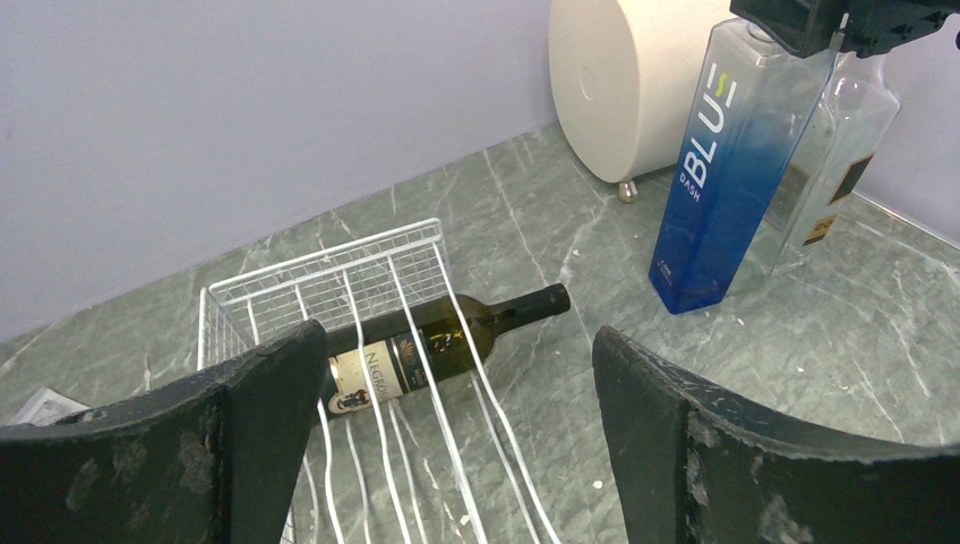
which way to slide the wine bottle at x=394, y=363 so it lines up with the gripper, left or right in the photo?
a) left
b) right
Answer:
b) right
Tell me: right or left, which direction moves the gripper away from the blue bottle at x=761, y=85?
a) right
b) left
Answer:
b) left
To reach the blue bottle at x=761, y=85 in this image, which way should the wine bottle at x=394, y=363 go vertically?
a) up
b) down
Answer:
a) up
